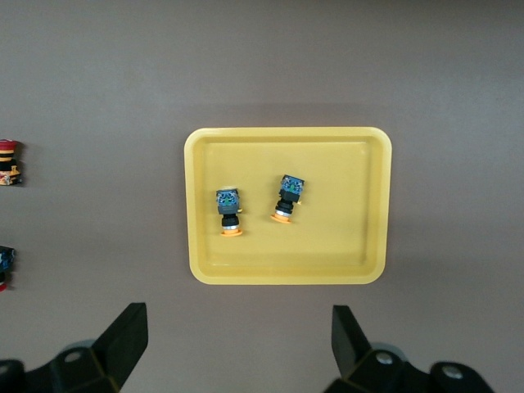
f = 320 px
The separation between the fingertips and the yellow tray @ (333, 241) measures 420 millimeters.
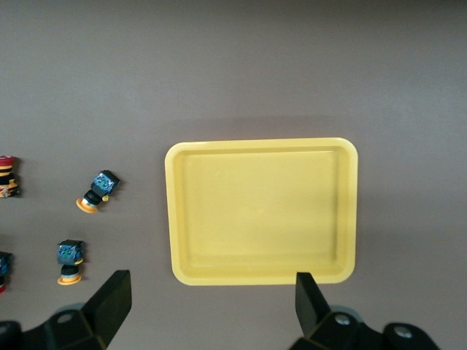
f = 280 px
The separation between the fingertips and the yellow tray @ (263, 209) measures 370 millimeters.
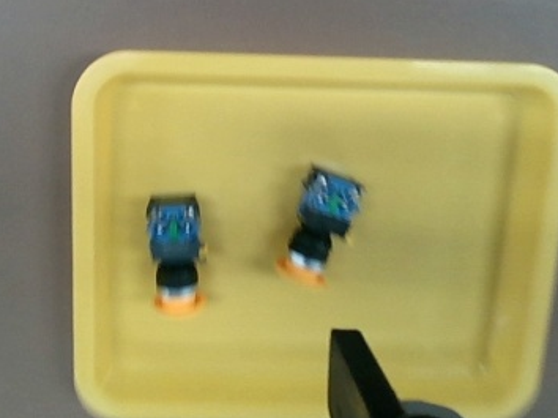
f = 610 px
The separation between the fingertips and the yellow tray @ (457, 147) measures 335 millimeters.
